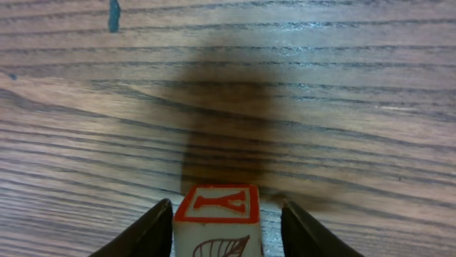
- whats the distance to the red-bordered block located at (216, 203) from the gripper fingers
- 1.2 cm
